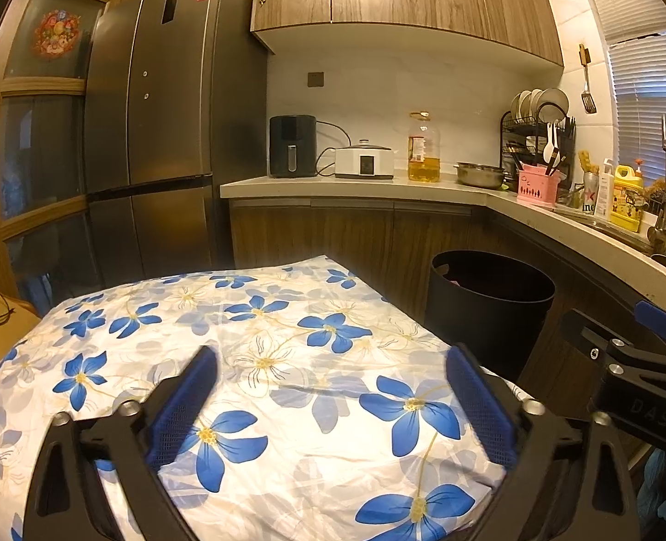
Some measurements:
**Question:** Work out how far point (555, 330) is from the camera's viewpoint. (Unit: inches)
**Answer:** 19.5 in

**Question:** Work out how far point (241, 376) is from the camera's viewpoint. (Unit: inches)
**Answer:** 11.6 in

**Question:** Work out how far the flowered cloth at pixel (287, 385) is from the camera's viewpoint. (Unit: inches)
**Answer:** 11.4 in

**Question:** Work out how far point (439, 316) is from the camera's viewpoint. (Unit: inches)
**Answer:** 15.9 in

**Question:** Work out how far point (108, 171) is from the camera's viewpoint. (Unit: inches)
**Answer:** 33.8 in

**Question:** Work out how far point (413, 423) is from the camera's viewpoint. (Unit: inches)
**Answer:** 9.5 in

